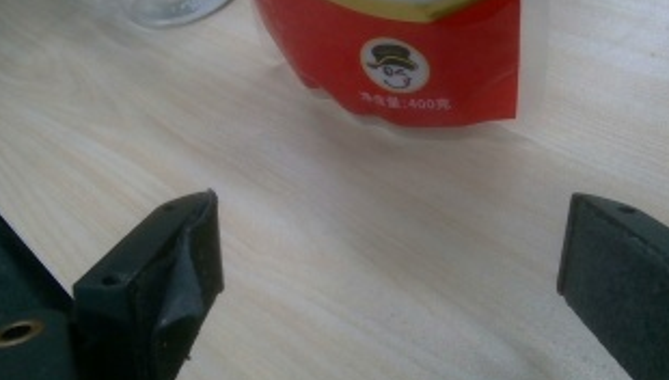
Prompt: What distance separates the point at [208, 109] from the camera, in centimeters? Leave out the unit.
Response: 21.5

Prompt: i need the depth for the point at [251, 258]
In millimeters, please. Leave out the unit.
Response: 163

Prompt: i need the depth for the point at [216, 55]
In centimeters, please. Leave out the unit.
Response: 23.8

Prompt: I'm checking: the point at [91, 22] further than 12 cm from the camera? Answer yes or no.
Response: Yes

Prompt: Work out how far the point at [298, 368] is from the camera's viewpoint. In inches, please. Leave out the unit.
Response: 5.4

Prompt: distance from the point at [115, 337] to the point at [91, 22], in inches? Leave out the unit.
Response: 11.1

